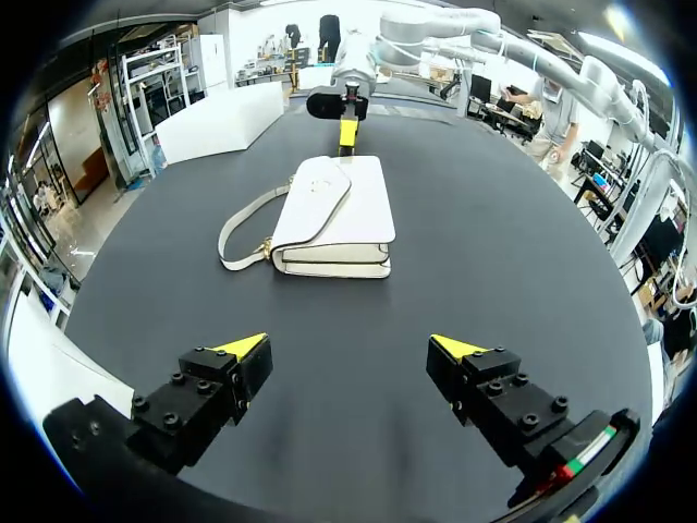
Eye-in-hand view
Tell me how far into the scene the strap @ 227,232 sits, measured from the camera.
approx. 32.0 centimeters
What distance is the spot at pixel 390,380 from the camera at?
approx. 19.9 centimeters
Which is at a greater distance from the camera, the spot at pixel 315,245 or the spot at pixel 190,185?
the spot at pixel 190,185
